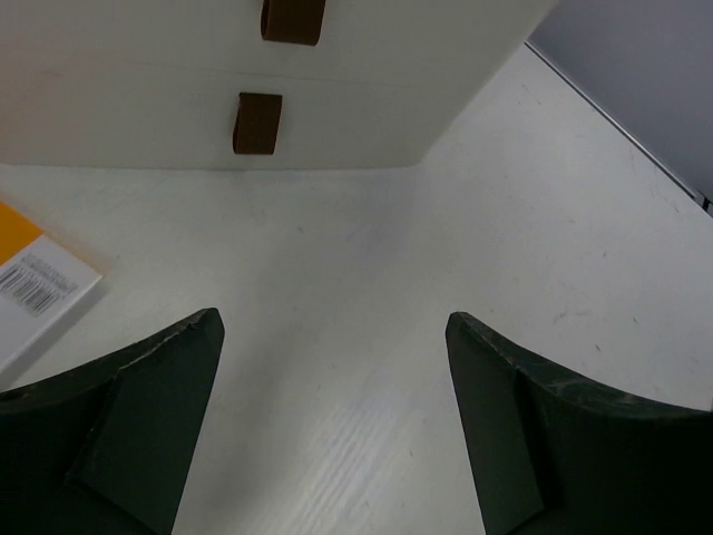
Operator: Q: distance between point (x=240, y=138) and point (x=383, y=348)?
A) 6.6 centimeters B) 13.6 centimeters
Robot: B
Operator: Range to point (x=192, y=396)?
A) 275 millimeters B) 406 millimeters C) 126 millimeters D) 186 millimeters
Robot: C
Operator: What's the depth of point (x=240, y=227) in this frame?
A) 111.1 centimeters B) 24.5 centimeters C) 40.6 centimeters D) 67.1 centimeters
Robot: B
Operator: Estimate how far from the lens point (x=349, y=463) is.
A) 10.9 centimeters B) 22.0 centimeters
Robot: B
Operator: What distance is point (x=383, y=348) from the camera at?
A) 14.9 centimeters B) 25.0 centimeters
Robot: B
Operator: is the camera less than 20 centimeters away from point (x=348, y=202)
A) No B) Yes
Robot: A
